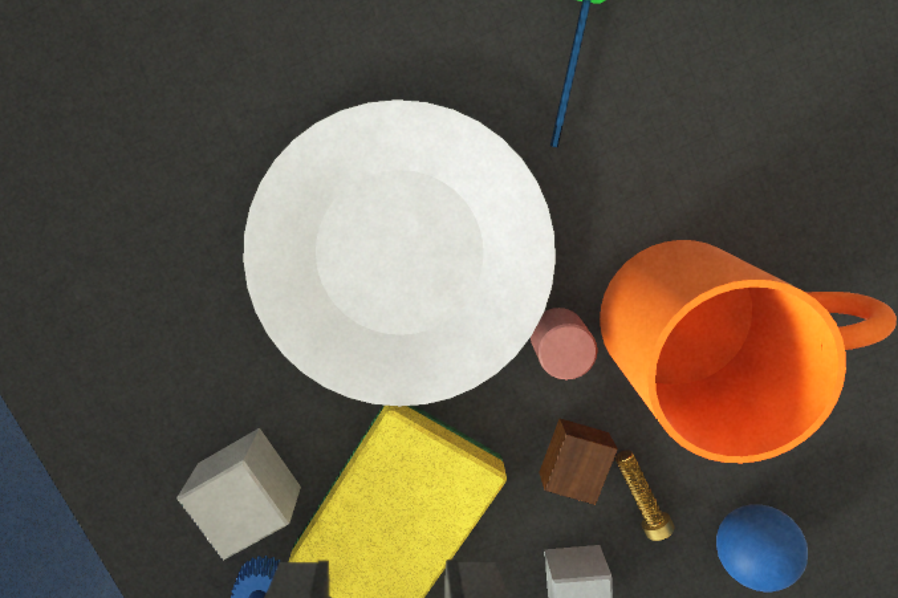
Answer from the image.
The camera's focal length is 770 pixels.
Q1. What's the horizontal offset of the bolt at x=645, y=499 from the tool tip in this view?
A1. 13.4 centimeters right.

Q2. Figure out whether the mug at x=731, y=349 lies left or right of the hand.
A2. Right.

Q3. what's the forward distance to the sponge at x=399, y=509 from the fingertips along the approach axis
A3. 23.2 centimeters.

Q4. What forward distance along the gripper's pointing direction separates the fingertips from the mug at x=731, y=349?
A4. 24.6 centimeters.

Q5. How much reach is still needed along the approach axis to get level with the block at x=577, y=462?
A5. 23.3 centimeters.

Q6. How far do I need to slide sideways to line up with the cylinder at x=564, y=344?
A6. 8.4 centimeters right.

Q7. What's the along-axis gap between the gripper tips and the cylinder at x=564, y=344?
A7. 22.3 centimeters.

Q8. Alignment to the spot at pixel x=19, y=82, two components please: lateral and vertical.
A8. 17.9 centimeters left and 9.5 centimeters up.

